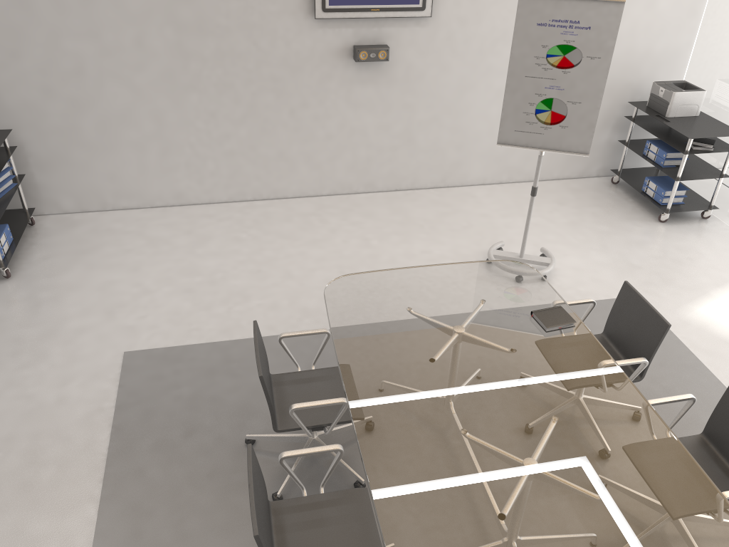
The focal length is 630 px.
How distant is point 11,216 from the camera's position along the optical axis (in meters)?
5.42

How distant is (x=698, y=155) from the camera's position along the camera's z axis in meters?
6.22

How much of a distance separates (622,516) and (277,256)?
11.5ft

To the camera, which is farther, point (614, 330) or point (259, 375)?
point (614, 330)

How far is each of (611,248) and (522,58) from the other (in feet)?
6.65

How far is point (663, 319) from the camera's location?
131 inches

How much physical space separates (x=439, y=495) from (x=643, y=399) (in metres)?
1.14

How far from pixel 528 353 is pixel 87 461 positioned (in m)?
2.43

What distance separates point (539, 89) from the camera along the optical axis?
173 inches

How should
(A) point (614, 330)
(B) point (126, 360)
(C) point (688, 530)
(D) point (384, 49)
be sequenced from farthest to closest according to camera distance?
(D) point (384, 49) > (B) point (126, 360) > (A) point (614, 330) > (C) point (688, 530)

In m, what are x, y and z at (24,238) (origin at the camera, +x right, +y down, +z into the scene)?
(-2.90, -0.30, 5.39)

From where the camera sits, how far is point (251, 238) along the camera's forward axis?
18.0 ft

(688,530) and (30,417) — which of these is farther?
(30,417)

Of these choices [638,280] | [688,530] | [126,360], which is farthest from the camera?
[638,280]

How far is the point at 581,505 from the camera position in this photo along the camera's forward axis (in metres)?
2.44

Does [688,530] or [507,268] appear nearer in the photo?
[688,530]

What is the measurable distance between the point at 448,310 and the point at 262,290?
1.85 meters

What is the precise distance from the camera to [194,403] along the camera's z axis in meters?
3.82

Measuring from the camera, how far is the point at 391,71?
5.68m

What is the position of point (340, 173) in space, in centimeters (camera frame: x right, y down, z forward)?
(-23, -97, 613)

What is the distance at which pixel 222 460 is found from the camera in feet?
11.4

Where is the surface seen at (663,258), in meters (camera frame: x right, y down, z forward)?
(2.56, -0.13, 5.40)

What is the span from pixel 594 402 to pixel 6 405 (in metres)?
3.32
